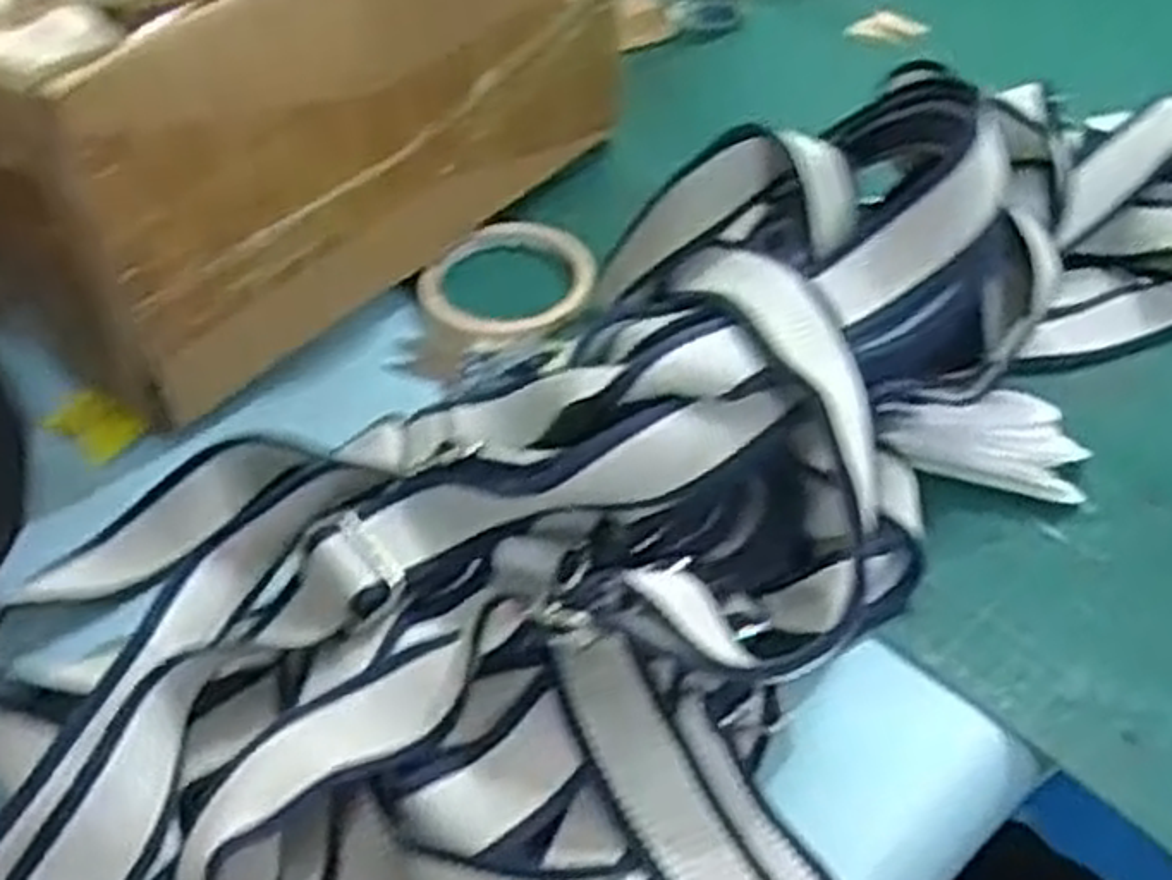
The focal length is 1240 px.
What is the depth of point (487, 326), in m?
0.668
